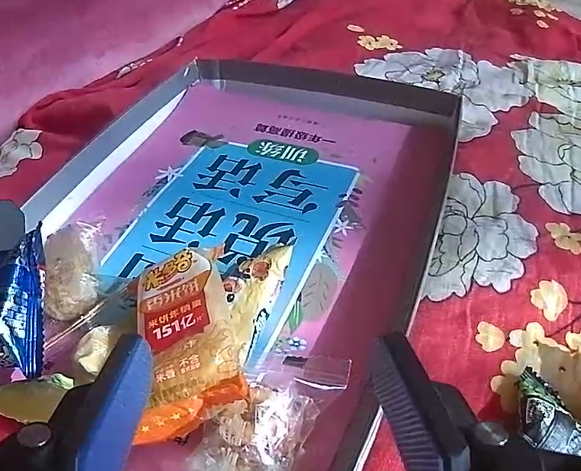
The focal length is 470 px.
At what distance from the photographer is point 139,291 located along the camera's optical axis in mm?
187

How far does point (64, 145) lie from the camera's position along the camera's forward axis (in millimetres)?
366

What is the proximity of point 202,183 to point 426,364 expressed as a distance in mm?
179

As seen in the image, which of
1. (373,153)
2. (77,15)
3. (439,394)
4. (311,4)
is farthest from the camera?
(311,4)

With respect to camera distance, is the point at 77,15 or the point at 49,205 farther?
the point at 77,15

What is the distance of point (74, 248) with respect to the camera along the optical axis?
0.736 ft

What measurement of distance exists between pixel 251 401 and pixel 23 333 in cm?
10.2

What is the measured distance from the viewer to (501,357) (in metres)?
0.20

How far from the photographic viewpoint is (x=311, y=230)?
0.861 feet

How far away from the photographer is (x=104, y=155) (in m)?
0.30

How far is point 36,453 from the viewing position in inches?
2.75

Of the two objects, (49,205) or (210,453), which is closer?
(210,453)

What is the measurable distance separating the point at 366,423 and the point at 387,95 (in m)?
0.25

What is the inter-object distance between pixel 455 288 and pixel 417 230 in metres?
0.04

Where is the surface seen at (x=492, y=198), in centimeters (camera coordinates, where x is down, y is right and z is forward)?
(-2.2, 12.7, 27.5)

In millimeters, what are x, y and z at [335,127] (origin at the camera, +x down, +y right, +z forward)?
(-78, 33, 334)

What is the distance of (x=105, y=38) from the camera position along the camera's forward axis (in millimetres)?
417

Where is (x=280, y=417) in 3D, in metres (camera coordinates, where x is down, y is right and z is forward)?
(0.064, -0.003, 0.158)

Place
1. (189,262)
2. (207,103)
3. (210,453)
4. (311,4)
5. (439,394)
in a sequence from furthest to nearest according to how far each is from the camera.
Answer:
1. (311,4)
2. (207,103)
3. (189,262)
4. (210,453)
5. (439,394)

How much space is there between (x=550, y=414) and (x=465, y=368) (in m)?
0.05

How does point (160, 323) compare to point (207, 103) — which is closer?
point (160, 323)

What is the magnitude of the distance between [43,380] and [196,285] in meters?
0.07

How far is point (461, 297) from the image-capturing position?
224mm
